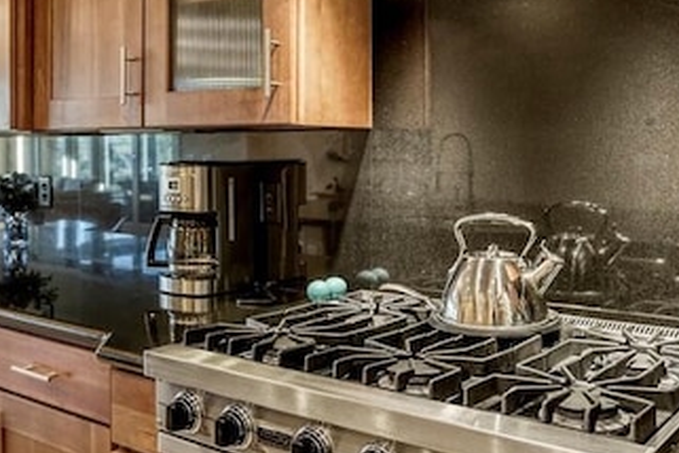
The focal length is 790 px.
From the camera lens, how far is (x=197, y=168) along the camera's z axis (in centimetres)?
200

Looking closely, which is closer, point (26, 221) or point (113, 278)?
point (113, 278)

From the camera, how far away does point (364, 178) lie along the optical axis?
2.07m

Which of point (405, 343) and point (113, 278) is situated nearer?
point (405, 343)

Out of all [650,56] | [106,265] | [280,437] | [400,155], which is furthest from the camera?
[106,265]

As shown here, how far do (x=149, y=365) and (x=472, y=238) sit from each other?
2.64 ft

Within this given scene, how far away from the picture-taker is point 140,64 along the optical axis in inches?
79.7

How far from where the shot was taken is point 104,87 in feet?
6.98

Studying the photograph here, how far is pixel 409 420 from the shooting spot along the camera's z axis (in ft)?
3.85

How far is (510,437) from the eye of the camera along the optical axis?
1.07m

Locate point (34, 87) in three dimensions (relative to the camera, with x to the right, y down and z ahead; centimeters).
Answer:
(-89, -41, 235)

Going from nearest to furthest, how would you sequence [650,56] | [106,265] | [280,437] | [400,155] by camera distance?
[280,437] → [650,56] → [400,155] → [106,265]

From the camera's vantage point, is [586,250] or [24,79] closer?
[586,250]

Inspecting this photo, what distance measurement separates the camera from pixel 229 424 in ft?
4.62

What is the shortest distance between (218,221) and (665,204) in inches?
42.0

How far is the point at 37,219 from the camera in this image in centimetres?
290

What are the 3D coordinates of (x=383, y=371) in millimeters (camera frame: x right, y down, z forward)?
(74, 233, 1312)

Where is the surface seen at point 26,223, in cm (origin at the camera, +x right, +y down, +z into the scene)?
(-110, -2, 286)

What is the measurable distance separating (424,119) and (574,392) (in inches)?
36.7

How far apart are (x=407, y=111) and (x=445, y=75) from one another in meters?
0.14

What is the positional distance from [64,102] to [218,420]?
1.20 m

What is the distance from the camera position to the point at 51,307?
193 cm

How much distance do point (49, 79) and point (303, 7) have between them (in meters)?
0.93
